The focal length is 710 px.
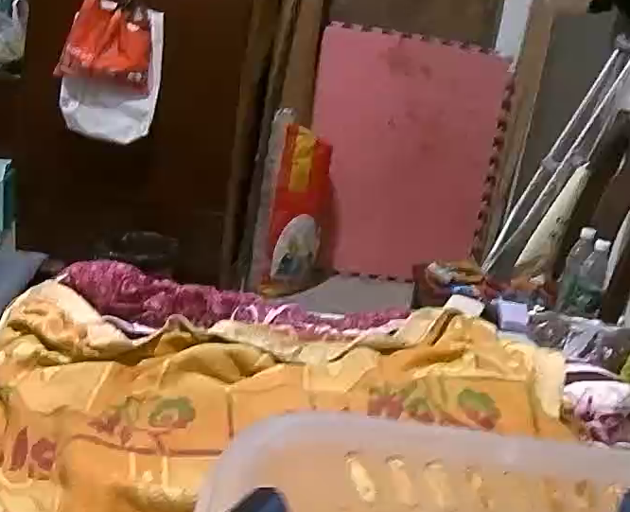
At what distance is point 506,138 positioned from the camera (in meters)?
2.743

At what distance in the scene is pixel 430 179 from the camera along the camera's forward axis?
275.6 centimetres

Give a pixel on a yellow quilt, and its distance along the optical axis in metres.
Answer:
(148, 417), 0.886 metres

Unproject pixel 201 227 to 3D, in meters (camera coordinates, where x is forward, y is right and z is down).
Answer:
(2.411, -0.394, -0.101)

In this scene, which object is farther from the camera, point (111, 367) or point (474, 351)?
point (474, 351)

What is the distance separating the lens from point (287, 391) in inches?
39.71

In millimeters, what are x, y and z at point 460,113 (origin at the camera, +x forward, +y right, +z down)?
(2690, 552, -566)

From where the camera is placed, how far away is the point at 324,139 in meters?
2.691

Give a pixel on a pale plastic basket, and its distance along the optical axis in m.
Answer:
(527, 450), 0.275 m

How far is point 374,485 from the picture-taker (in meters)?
0.268

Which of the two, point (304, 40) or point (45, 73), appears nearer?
point (45, 73)

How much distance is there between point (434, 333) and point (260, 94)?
4.997ft

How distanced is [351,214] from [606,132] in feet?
4.175

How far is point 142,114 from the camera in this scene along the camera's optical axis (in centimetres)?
224.0

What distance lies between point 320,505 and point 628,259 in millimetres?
1374

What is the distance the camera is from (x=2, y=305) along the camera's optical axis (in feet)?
3.946

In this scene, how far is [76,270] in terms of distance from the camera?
1239 mm

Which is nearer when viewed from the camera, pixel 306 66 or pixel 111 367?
pixel 111 367

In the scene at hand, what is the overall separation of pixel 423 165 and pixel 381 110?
27.4cm
